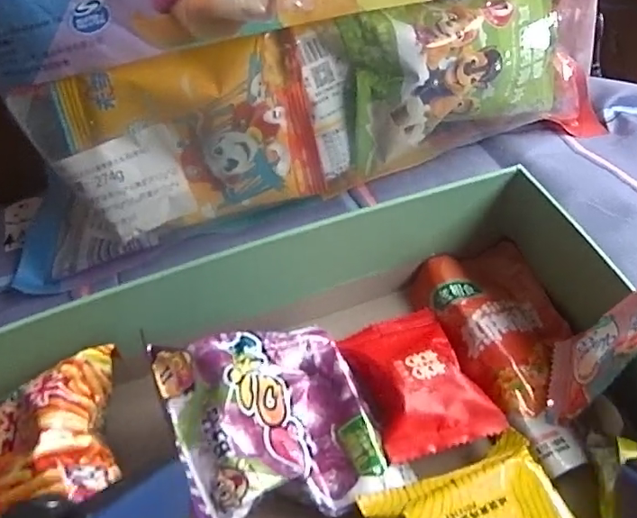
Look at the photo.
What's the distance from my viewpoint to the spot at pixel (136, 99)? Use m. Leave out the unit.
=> 0.299
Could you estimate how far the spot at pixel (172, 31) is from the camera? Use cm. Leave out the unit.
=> 28.2
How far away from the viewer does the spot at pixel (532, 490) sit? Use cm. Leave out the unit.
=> 21.9
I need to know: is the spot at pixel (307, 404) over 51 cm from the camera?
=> No
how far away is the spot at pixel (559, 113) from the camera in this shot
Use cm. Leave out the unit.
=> 41.0
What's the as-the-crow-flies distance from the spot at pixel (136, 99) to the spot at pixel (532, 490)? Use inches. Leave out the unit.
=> 9.4
